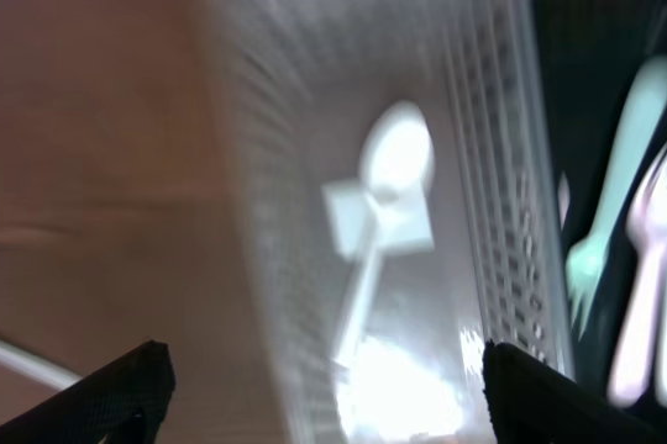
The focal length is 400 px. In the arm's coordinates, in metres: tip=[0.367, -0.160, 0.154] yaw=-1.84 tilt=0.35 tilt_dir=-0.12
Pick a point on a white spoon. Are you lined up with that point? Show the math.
White spoon: pixel (395, 172)
Going straight down, the gripper lands at: (335, 245)
Error right in the picture ≈ 0.037 m
Error up in the picture ≈ 0.049 m
Picture right, in the arm's axes = (cos(yaw), sin(yaw)) = (cos(-1.84), sin(-1.84)) = (-0.266, -0.964)
Picture up, in the arm's axes = (-sin(yaw), cos(yaw)) = (0.964, -0.266)
Move = error right * picture right + error up * picture up = 0.037 * (-0.266, -0.964) + 0.049 * (0.964, -0.266) = (0.037, -0.049) m
Goal = tip + move = (0.367, -0.160) + (0.037, -0.049) = (0.404, -0.209) m
Distance to move = sqrt(0.037^2 + (-0.049)^2) = 0.061 m
Lined up (within 0.02 m)? 0.061 >= 0.02, so no
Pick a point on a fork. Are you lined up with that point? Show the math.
Fork: pixel (654, 84)
Going straight down, the gripper lands at: (335, 245)
Error right in the picture ≈ 0.186 m
Error up in the picture ≈ 0.102 m
Picture right, in the arm's axes = (cos(yaw), sin(yaw)) = (cos(-1.84), sin(-1.84)) = (-0.266, -0.964)
Picture up, in the arm's axes = (-sin(yaw), cos(yaw)) = (0.964, -0.266)
Move = error right * picture right + error up * picture up = 0.186 * (-0.266, -0.964) + 0.102 * (0.964, -0.266) = (0.049, -0.206) m
Goal = tip + move = (0.367, -0.160) + (0.049, -0.206) = (0.416, -0.366) m
Distance to move = sqrt(0.049^2 + (-0.206)^2) = 0.212 m
Lined up (within 0.02 m)? 0.212 >= 0.02, so no
